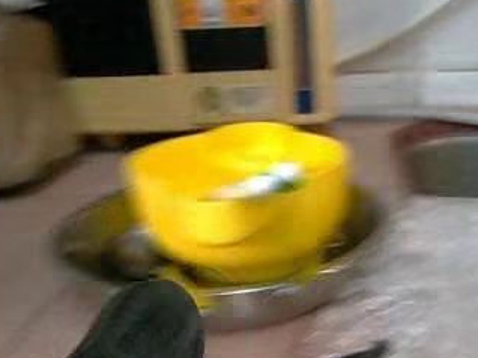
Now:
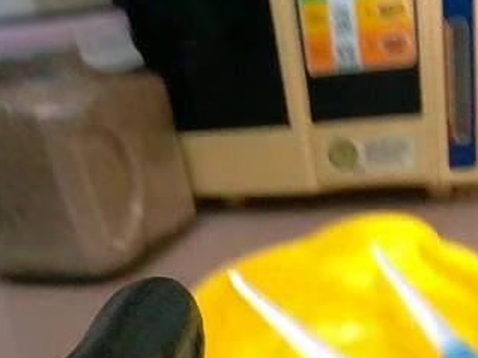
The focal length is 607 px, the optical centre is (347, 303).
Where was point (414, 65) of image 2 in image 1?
[265, 27]
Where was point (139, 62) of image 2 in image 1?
[35, 5]
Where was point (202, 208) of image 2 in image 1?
[83, 145]
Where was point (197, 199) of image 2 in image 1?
[80, 135]
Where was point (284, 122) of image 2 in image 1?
[159, 69]
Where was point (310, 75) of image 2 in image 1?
[179, 30]
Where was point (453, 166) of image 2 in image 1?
[297, 111]
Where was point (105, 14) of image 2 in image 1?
out of view
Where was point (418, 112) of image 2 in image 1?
[269, 66]
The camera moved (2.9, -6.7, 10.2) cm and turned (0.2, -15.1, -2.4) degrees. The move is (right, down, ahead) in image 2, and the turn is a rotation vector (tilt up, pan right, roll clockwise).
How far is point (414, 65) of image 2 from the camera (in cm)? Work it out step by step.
In image 1: (265, 27)
Lens distortion: small
Without the rotation = (265, 27) rotated by (-0.2, 15.1, 2.4) degrees = (438, 29)
Disparity in y = 29 - 65 = -36 px
Pixels from centre = 29 - 303 = -274 px
Depth = (focal length * move down - pixels from centre * move ahead) / disparity = (607 * (-6.7) - (-274) * 10.2) / (-36) = (-4066.9 - (-2794.8)) / (-36) = -1272.1 / (-36) = 35.3 cm
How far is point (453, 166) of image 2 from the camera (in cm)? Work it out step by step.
In image 1: (297, 111)
Lens distortion: small
Without the rotation = (297, 111) rotated by (-0.2, 15.1, 2.4) degrees = (466, 112)
Disparity in y = 112 - 166 = -54 px
Pixels from centre = 112 - 303 = -191 px
Depth = (focal length * move down - pixels from centre * move ahead) / disparity = (607 * (-6.7) - (-191) * 10.2) / (-54) = (-4066.9 - (-1948.2)) / (-54) = -2118.7 / (-54) = 39.2 cm
